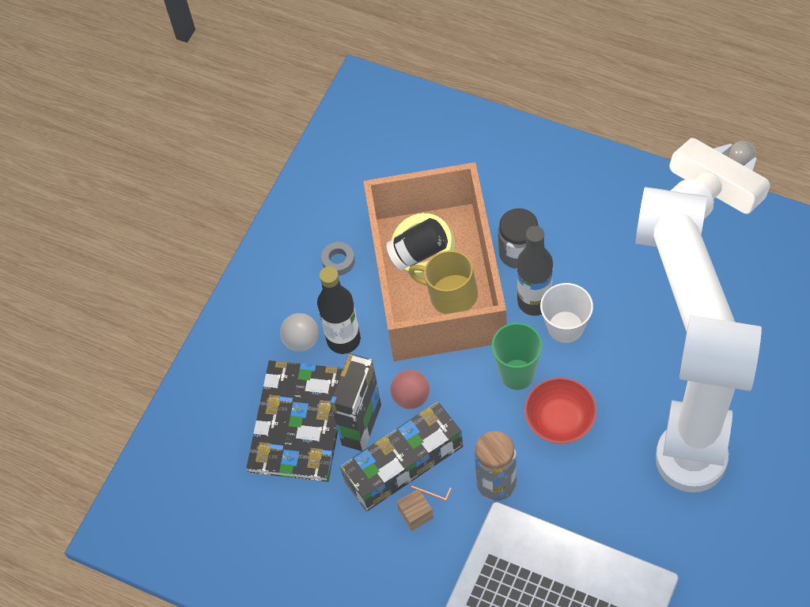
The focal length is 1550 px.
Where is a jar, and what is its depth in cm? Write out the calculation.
Location: (495, 465)
Edges: (475, 465), (516, 465)
Span in the image = 516 - 475 = 41 px
Actual span: about 6.4 cm
Distance from the camera = focal length * actual span / span in the image = 1550 * 6.4 / 41 = 242.0 cm
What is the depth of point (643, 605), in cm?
244.2
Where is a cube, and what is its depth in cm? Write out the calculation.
Location: (415, 510)
Edges: (406, 495), (423, 524)
Span in the image = sqrt((423 - 406)^2 + (524 - 495)^2) = 34 px
Actual span: about 5.4 cm
Distance from the camera = focal length * actual span / span in the image = 1550 * 5.4 / 34 = 246.2 cm
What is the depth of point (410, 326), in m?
2.585
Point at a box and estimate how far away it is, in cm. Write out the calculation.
Location: (402, 456)
Edges: (351, 490), (453, 422)
Span in the image = sqrt((453 - 351)^2 + (490 - 422)^2) = 123 px
Actual span: about 20.2 cm
Distance from the camera = focal length * actual span / span in the image = 1550 * 20.2 / 123 = 254.6 cm
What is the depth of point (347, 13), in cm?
387.6
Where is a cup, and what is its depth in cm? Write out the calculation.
Location: (516, 354)
Edges: (516, 322), (516, 389)
Span in the image = 389 - 322 = 67 px
Actual span: about 11.8 cm
Distance from the camera = focal length * actual span / span in the image = 1550 * 11.8 / 67 = 273.0 cm
